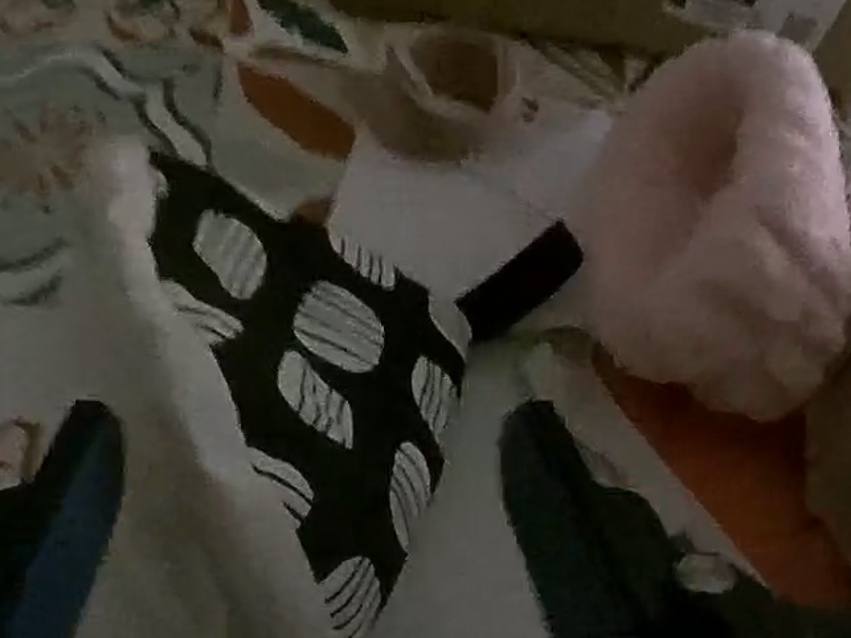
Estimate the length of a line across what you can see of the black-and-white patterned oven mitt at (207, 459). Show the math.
Physical size: about 7.7 cm
Opposite edges: (156, 588), (304, 221)
Size in pixels = sqrt((304 - 156)^2 + (588 - 221)^2) = 396 px
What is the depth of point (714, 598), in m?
0.069
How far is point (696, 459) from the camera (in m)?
0.162
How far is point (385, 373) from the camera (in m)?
0.144
